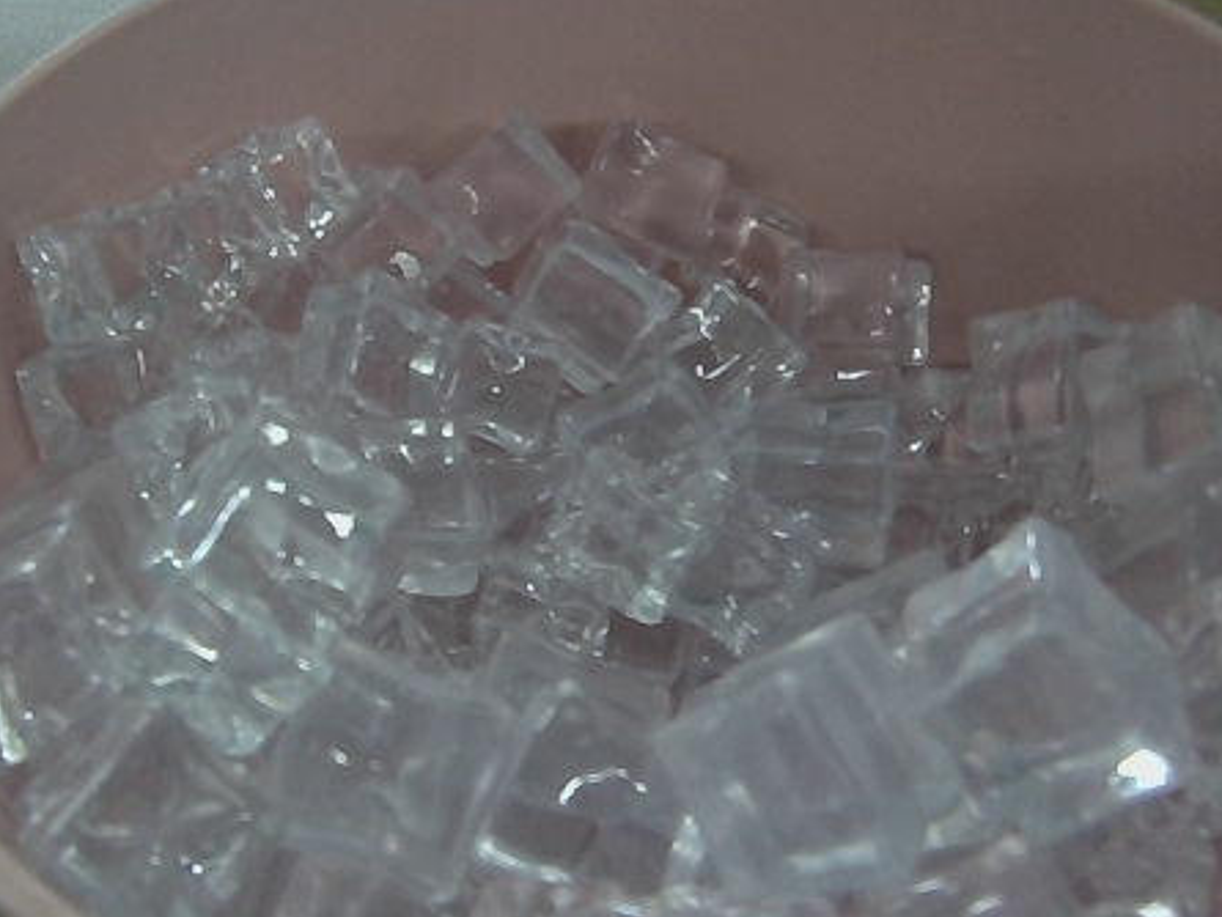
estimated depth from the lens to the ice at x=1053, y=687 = 0.14 m
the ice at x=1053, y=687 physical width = 0.03 m
